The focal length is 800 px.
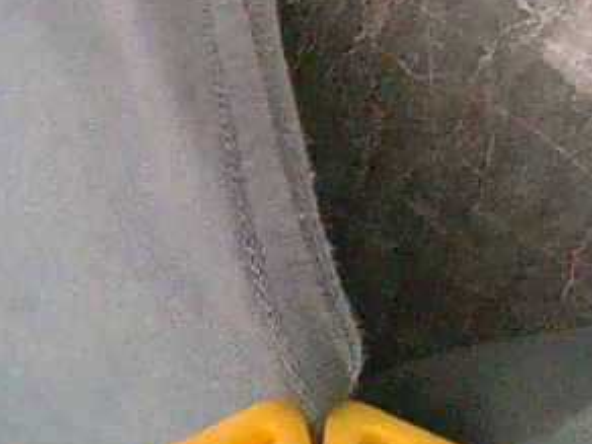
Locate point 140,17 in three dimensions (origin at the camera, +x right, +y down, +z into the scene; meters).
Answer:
(-0.039, -0.052, 0.199)

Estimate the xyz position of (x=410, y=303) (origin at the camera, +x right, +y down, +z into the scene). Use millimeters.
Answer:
(27, 18, 185)

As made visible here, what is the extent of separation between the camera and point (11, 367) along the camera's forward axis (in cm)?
25.6

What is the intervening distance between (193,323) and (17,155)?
78mm

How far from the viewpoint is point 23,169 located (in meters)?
0.237

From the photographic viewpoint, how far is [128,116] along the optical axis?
8.20 inches

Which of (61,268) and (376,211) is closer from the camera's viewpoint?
(376,211)

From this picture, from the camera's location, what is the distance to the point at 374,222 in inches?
7.36

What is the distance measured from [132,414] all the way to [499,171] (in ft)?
0.413

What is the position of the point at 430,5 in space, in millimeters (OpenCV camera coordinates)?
(29, -47, 168)

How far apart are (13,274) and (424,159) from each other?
0.139m

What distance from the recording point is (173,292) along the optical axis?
0.212m

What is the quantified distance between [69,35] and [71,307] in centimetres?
7.8

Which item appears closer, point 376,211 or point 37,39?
point 376,211

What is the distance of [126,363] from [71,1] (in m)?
0.101

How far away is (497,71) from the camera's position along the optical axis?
162 mm

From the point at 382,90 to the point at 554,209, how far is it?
1.84 inches

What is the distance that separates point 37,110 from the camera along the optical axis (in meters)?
0.229

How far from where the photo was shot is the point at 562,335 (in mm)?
159

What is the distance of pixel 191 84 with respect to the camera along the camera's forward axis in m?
0.193
